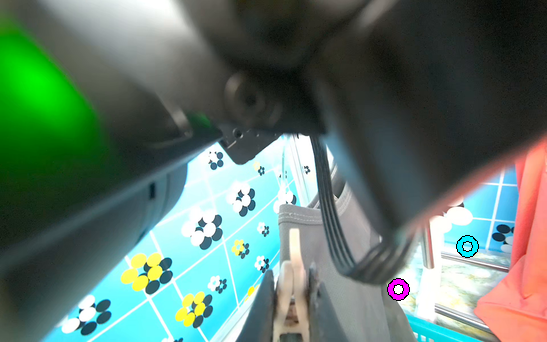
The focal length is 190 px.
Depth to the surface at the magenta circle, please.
18.4 inches
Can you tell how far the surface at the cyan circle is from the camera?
20.7 inches
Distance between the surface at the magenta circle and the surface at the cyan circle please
9.7 inches
